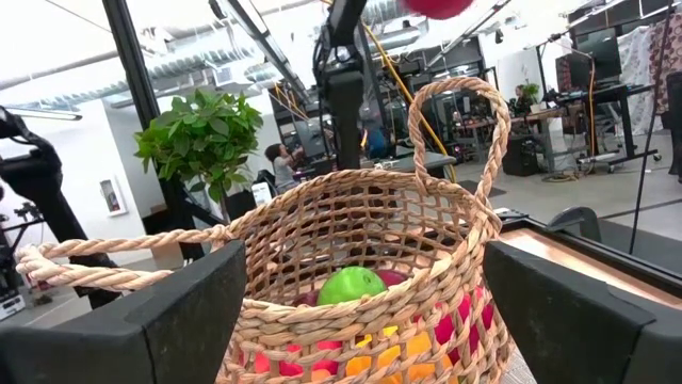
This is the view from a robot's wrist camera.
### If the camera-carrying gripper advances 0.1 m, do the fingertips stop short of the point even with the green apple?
yep

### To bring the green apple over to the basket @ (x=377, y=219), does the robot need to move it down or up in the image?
up

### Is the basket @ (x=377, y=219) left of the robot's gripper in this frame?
nope

